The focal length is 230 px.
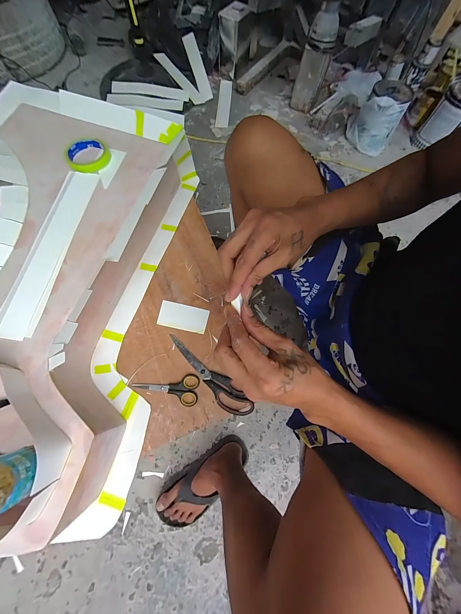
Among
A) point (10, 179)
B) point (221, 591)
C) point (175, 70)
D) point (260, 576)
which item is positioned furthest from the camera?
point (175, 70)

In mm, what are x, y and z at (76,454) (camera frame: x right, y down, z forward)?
(-226, 217, 357)

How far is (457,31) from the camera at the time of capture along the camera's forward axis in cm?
102.2

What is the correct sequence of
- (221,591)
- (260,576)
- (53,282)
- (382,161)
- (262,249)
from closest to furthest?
(262,249) < (260,576) < (53,282) < (221,591) < (382,161)

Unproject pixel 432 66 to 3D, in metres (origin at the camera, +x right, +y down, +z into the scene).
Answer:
(1.005, -1.200, 1.082)

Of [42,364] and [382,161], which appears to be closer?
[42,364]

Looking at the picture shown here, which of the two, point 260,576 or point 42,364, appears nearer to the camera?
point 260,576

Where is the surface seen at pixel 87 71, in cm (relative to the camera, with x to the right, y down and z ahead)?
(-73.2, -121.5, 117.7)

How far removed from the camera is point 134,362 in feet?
1.710

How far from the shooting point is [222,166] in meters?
1.033

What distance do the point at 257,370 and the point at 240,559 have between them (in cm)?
27.4

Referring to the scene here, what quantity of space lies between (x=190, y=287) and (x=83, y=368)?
27.9cm

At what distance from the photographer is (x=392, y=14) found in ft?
3.085

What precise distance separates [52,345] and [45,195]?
0.319 metres

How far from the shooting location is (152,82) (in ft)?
3.598

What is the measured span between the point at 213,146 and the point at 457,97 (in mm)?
1027

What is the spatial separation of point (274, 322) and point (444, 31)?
1.706 m

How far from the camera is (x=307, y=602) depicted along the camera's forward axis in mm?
212

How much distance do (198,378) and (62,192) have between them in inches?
18.87

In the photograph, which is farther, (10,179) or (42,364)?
(10,179)

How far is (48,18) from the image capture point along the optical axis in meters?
1.167

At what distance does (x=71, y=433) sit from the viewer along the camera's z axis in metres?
0.364

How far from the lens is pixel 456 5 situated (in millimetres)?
991
